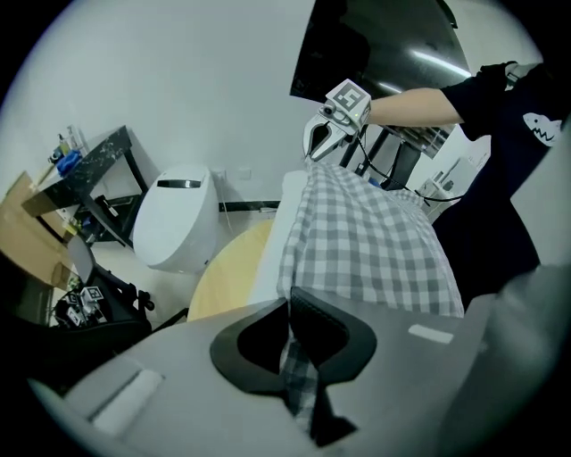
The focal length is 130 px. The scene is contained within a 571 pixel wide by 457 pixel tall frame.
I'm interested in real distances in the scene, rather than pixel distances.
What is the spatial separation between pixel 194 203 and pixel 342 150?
3.582 feet

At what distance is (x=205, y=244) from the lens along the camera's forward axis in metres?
0.743

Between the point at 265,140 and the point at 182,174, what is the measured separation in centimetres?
56.7

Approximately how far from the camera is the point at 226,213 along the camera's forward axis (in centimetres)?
117.7

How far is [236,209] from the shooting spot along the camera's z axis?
4.021 ft

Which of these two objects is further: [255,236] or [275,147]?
[275,147]

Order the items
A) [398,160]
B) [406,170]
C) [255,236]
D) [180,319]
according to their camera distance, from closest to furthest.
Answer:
[255,236] → [180,319] → [398,160] → [406,170]

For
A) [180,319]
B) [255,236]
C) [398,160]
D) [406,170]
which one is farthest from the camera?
[406,170]

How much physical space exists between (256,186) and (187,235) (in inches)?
27.32

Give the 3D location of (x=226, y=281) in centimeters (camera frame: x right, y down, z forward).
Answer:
(-12.5, 11.6, 25.0)

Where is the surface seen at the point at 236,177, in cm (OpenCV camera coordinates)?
(-38.7, -36.7, 96.6)

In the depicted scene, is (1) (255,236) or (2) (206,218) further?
(2) (206,218)

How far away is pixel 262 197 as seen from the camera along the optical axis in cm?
120.6

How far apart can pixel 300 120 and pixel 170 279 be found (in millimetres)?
1401

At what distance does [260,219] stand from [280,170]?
0.479m

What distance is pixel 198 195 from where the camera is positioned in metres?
0.645

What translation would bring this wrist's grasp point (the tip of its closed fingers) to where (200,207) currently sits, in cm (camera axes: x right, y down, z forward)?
(-45.3, -14.2, 50.7)

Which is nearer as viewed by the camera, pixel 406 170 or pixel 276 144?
pixel 276 144

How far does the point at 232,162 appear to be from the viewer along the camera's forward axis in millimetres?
862

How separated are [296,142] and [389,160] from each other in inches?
42.83

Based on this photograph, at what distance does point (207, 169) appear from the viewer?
75.8 cm

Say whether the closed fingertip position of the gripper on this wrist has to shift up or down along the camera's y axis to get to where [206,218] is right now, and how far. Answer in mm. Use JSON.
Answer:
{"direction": "up", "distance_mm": 91}

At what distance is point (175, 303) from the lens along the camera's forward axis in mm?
677

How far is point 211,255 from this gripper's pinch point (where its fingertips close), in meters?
0.974

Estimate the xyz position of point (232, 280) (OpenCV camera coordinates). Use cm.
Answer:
(-11.2, 11.4, 25.3)

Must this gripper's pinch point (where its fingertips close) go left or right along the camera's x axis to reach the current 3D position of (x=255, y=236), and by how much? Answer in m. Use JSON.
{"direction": "left", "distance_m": 0.084}

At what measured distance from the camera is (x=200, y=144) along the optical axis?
0.686m
